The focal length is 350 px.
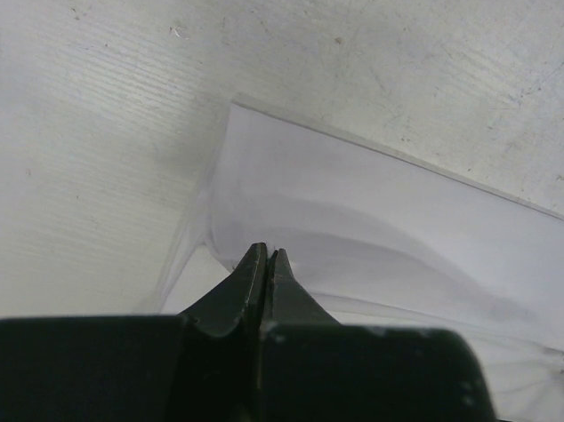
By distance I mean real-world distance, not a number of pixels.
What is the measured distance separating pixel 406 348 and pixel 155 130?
6.68 inches

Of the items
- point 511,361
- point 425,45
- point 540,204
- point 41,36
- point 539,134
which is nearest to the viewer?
point 41,36

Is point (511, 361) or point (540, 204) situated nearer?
point (540, 204)

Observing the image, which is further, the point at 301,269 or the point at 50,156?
the point at 301,269

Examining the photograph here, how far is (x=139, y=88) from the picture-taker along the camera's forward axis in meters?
0.163

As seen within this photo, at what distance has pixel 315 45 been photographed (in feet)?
0.534

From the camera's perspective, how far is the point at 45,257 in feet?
0.678

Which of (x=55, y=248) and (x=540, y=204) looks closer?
(x=55, y=248)

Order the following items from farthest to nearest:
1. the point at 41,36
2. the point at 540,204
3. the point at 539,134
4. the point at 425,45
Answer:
the point at 540,204, the point at 539,134, the point at 425,45, the point at 41,36

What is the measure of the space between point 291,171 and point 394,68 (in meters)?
0.073

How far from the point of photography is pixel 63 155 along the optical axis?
0.574 ft

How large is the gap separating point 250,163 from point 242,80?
0.044m

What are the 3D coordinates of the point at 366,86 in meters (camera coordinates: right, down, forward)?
(0.042, -0.063, 0.176)

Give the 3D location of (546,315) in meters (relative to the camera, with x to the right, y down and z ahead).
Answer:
(0.232, 0.092, 0.304)

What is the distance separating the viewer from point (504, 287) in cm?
27.6

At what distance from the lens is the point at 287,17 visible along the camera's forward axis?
155 mm

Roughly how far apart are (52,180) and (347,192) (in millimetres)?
162

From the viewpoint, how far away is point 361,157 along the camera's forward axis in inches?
7.77

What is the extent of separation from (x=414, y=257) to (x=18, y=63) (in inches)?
9.77

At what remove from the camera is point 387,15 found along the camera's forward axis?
0.523 feet

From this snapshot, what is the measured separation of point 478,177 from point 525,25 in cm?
8.3

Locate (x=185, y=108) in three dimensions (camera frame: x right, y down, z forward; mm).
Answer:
(-47, -50, 171)

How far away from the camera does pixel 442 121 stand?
192mm
